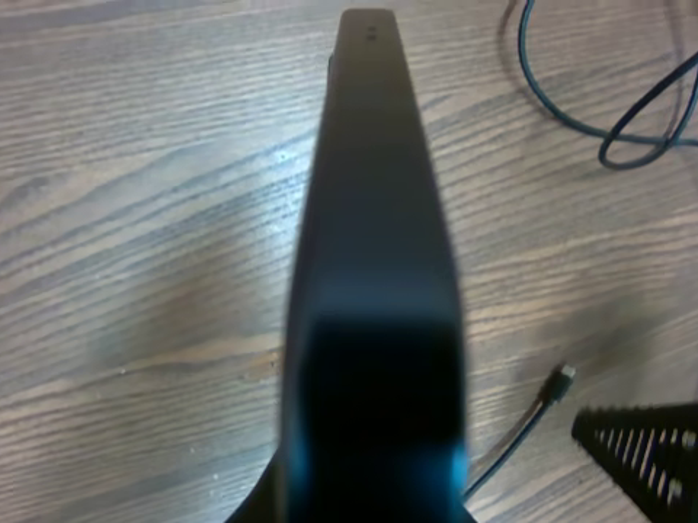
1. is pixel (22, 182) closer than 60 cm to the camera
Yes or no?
Yes
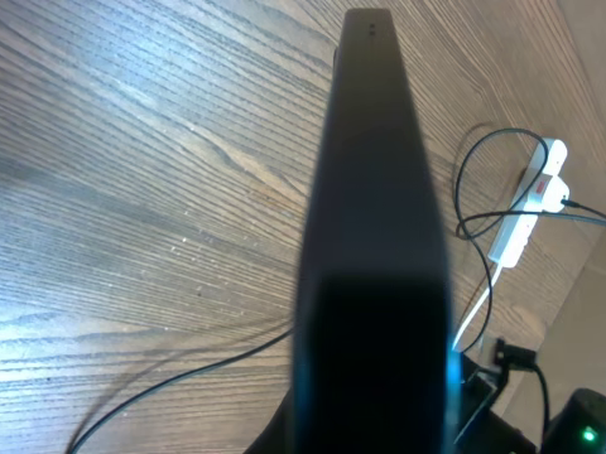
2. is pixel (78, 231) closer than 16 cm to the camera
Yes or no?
No
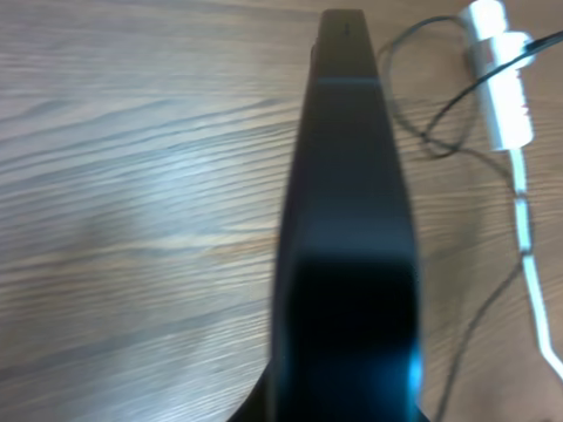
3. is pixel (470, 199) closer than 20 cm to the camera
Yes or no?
No
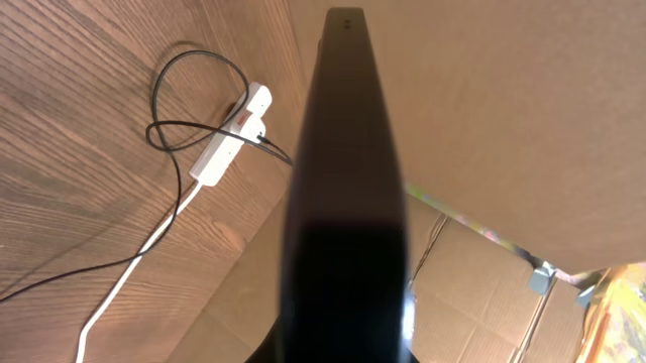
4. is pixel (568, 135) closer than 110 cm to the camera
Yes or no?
Yes
